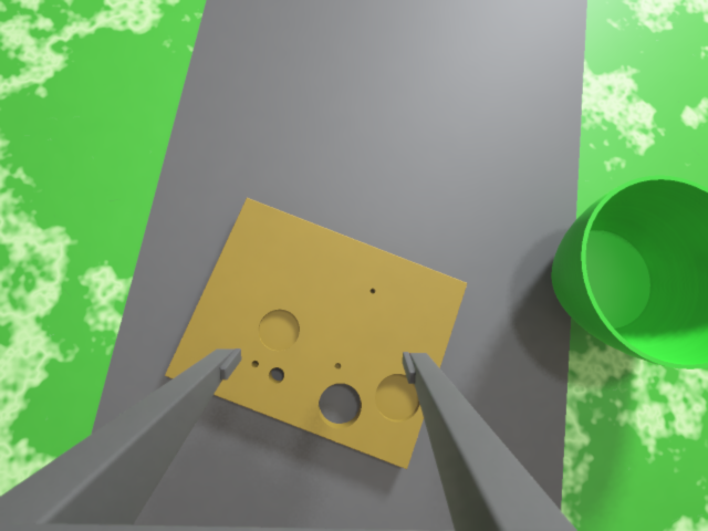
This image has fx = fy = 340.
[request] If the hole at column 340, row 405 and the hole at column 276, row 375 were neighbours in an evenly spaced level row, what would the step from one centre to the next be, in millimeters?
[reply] 51 millimeters
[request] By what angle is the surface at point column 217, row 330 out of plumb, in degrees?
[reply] 90°
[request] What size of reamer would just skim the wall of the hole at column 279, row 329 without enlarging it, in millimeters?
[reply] 31 millimeters
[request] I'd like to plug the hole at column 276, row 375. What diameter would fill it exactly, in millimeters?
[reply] 12 millimeters
